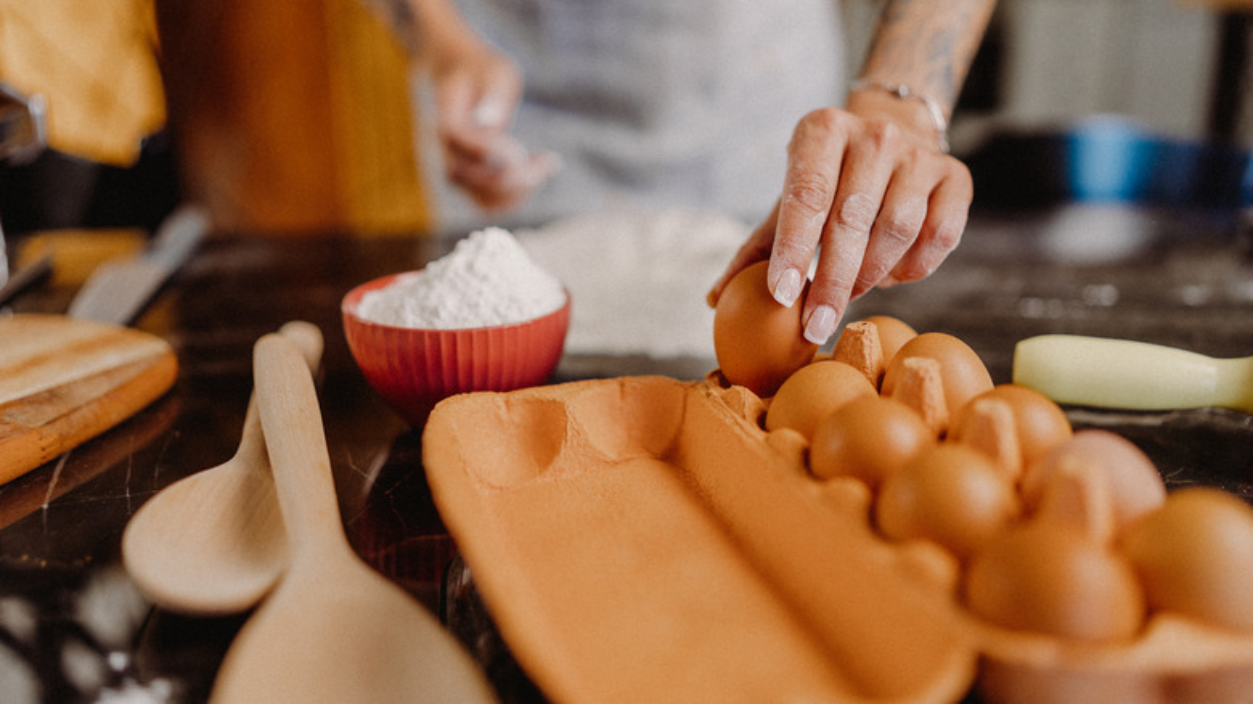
Input: depth of the red bowl
A) 779 mm B) 1247 mm C) 305 mm D) 487 mm
Output: D
Input: depth of the brown egg @ x=1054, y=585
A) 545 mm B) 158 mm C) 294 mm D) 85 mm
Output: C
Input: Tell me the width of the red bowl in the real world.
A) 12 mm B) 26 mm C) 53 mm D) 108 mm
Output: D
Input: Work out how far the red bowl @ x=450, y=356 is from the brown egg @ x=1054, y=585.
A) 149 mm B) 73 mm C) 301 mm D) 36 mm
Output: C
